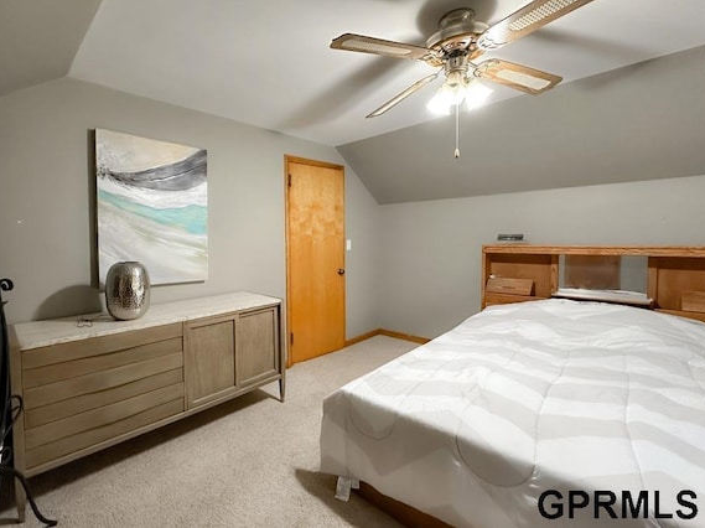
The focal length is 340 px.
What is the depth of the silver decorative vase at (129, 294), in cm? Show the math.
Edge pixels: (127, 261), (127, 320)
Real size ≈ 33.5 cm
Size in the image = 320 - 261 = 59 px
Depth = focal length × real size / size in the image = 340 × 33.5 / 59 = 193.1 cm
